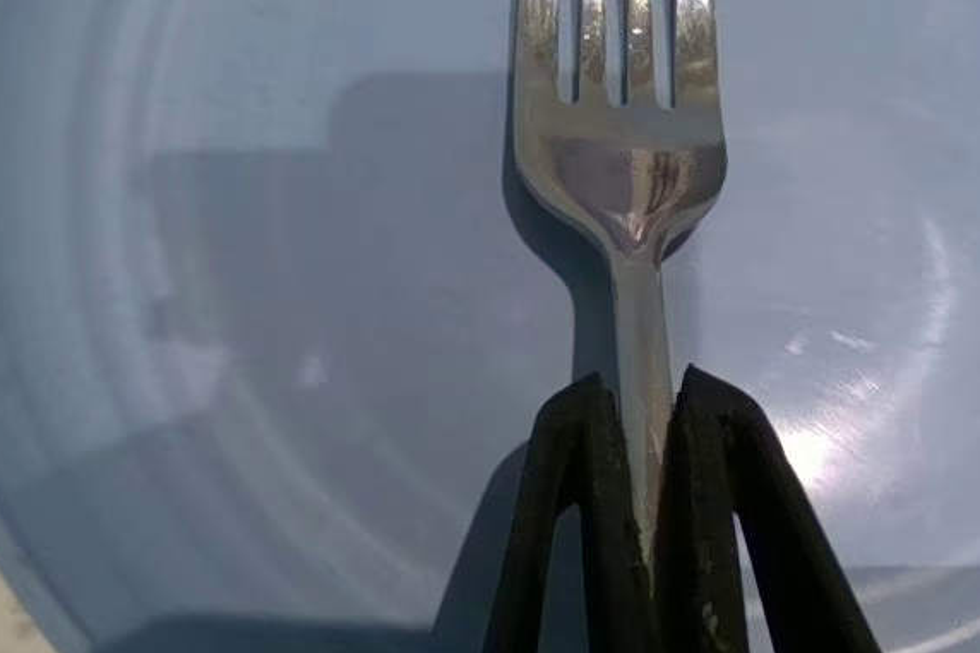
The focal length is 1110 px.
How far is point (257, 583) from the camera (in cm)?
13.2
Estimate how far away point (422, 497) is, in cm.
14.1
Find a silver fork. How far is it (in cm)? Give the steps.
Location: (617, 62)
Edges: (540, 201), (717, 193)
Size in pixels = sqrt((717 - 540)^2 + (201 - 193)^2) = 177 px
Actual size ≈ 2.1 cm
Depth = focal length * actual size / size in pixels = 1110 * 2.1 / 177 = 13.2 cm
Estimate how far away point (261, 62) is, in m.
0.146
